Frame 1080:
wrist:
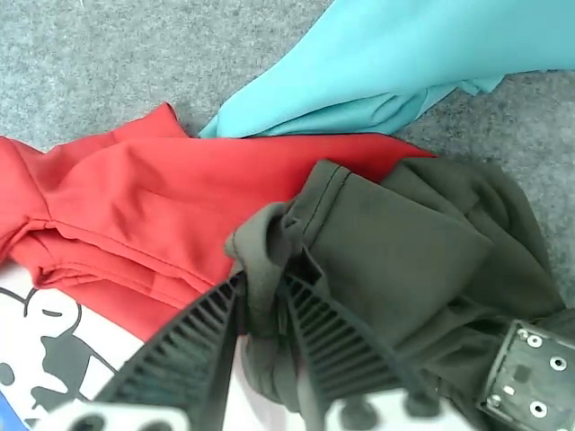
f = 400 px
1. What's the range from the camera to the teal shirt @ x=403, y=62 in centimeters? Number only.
19.4
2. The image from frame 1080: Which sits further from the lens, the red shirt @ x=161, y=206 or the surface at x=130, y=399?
red shirt @ x=161, y=206
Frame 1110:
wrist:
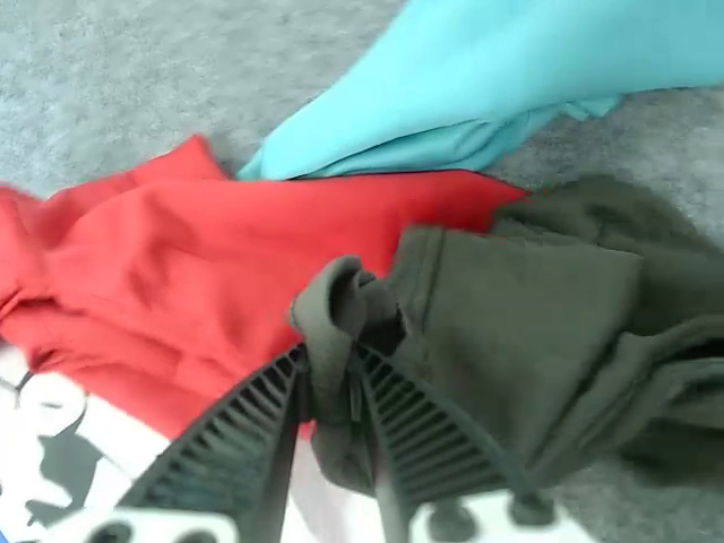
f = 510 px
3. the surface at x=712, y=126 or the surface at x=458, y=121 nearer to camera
surface at x=458, y=121
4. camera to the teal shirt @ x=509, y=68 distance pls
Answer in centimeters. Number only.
19.4
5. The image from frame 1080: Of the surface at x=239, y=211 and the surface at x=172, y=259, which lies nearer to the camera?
surface at x=172, y=259
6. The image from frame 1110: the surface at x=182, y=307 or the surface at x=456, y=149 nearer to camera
surface at x=182, y=307
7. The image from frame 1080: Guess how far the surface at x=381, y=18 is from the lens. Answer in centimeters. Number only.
20.4
